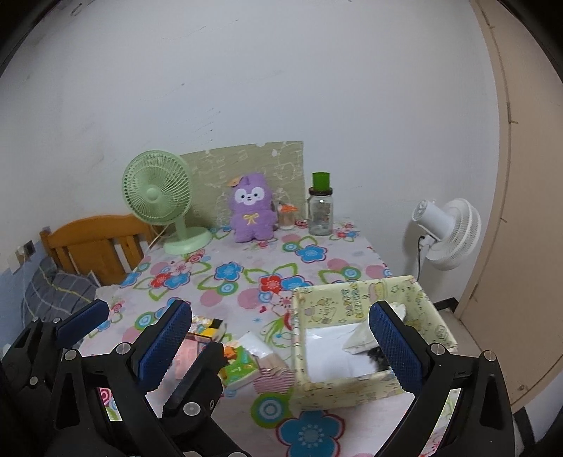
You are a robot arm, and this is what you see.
Suppose an object were set at the exact midpoint of the white floor fan near column 452, row 227 and the green lid near column 321, row 178. Would it show up left of the white floor fan near column 452, row 227 in the image?
Answer: yes
A person stands across from the camera looking straight at it. To that person, is the green desk fan near column 155, row 183 on the left or right side of the purple plush toy near column 253, row 219?
Answer: right
Facing the camera, which way do I nudge the green desk fan near column 155, row 183 so it gets nearer the purple plush toy near column 253, row 219, my right or left?
Answer: left
Which vertical line of a 3x3 composition grid lies farther from the white floor fan near column 452, row 227: left or right?
Answer: left
